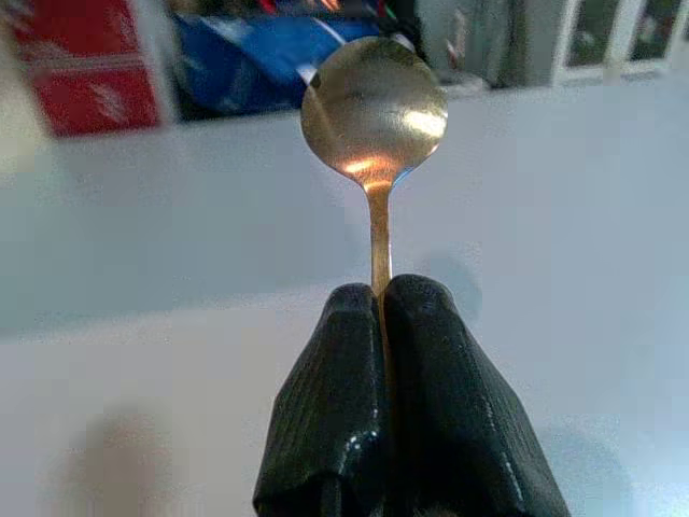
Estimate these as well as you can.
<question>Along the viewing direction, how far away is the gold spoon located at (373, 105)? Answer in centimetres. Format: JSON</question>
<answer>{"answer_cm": 13}</answer>
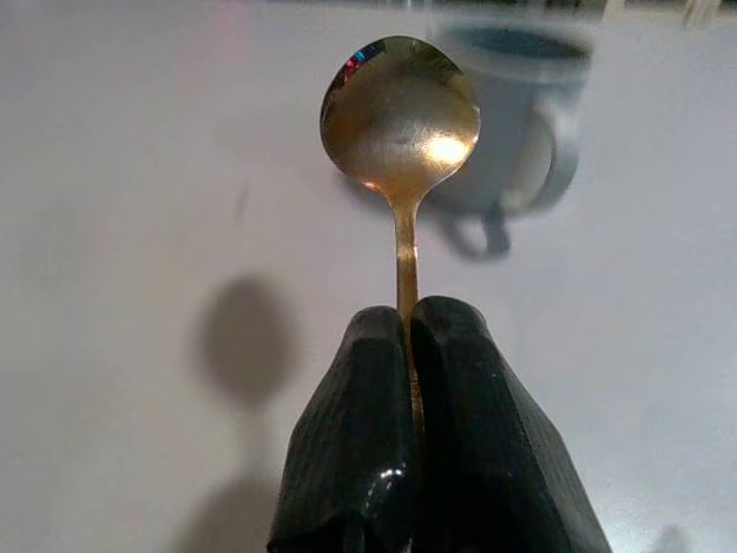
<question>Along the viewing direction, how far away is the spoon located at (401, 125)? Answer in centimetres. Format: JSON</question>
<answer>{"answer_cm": 13}</answer>
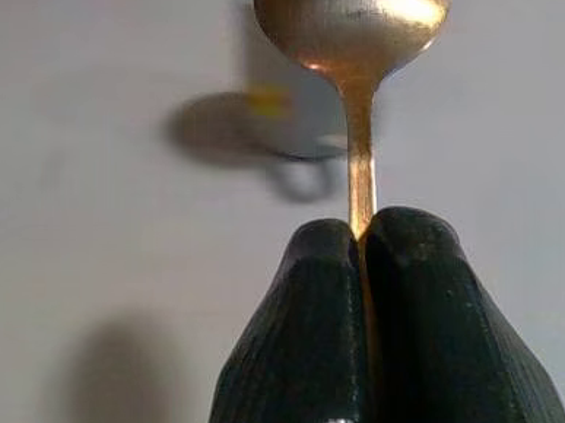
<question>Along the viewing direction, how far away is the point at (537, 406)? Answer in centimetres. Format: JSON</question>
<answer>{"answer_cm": 6}</answer>
